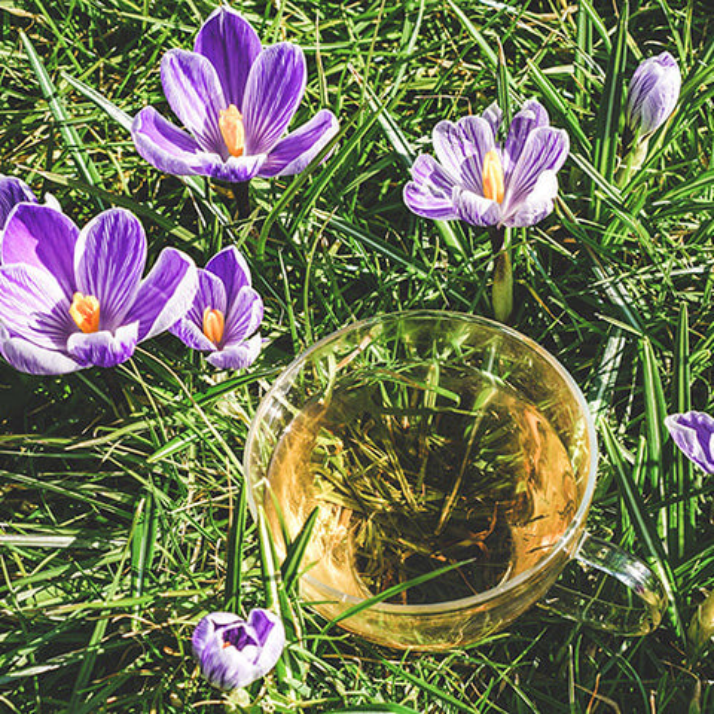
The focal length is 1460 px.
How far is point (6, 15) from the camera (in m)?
0.497
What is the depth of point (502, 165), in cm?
41.6
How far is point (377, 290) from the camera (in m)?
0.457
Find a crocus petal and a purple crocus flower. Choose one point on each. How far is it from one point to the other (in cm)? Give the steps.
Crocus petal: at (185, 150), depth ≈ 41.8 cm
Purple crocus flower: at (232, 107), depth ≈ 41.0 cm
Difference across the image ≈ 1.8 cm
Depth difference = 41.8 − 41.0 = 0.8 cm
Straight-line distance = √(difference across the image² + depth difference²) = √(1.8² + 0.8²) = 2.0 cm
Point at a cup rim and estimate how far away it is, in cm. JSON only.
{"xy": [502, 586], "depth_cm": 34.3}
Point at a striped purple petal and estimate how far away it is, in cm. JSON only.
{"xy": [110, 264], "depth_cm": 39.6}
